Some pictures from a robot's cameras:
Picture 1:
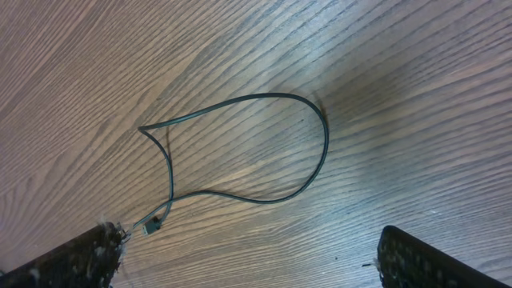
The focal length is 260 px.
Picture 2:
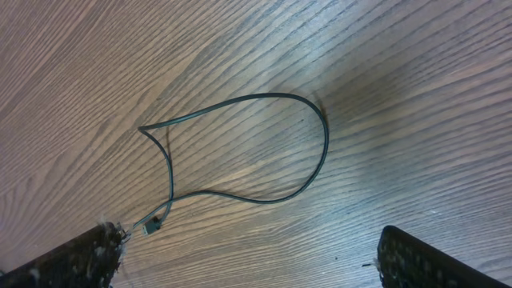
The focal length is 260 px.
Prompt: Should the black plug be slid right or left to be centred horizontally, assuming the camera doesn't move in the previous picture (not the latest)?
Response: Right

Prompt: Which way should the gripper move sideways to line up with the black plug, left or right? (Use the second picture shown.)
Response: Left

